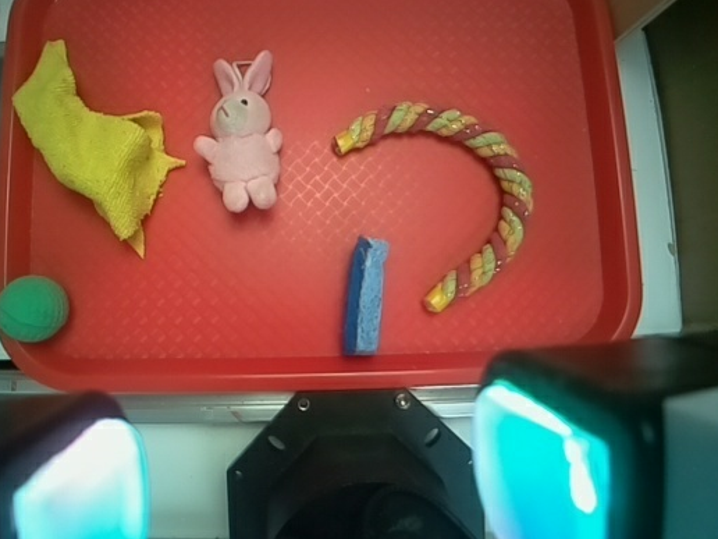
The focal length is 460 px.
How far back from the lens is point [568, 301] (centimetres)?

31.0 centimetres.

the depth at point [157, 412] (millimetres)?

278 millimetres.

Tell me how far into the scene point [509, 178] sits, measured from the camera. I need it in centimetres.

29.7 centimetres.

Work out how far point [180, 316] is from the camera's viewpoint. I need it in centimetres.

28.0 centimetres.

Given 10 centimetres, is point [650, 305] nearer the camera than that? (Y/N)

N.

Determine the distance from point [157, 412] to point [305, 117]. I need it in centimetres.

21.1 centimetres.

